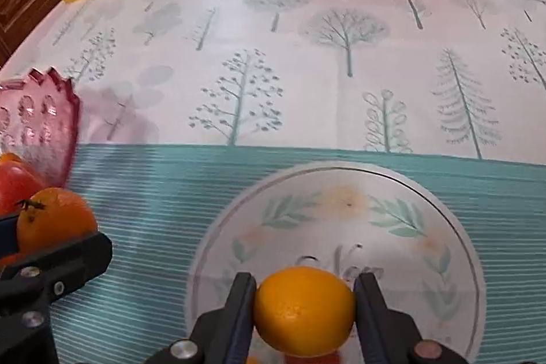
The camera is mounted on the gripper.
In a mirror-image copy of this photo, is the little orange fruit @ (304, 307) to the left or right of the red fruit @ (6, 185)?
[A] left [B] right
A
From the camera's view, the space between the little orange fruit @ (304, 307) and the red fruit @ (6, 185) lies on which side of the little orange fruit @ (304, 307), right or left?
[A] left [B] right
A
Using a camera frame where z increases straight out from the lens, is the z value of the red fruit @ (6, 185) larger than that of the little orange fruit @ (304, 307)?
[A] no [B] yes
B
